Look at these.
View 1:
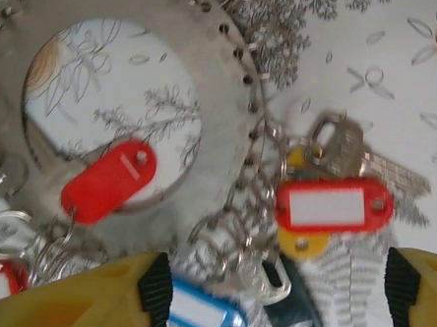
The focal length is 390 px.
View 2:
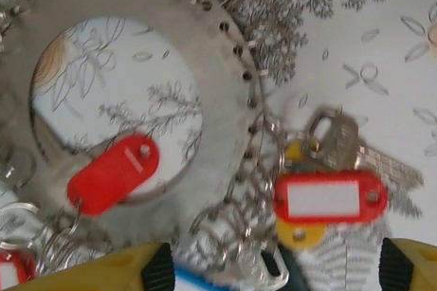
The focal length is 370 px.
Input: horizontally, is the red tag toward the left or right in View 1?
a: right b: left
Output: b
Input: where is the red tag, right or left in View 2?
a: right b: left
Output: b
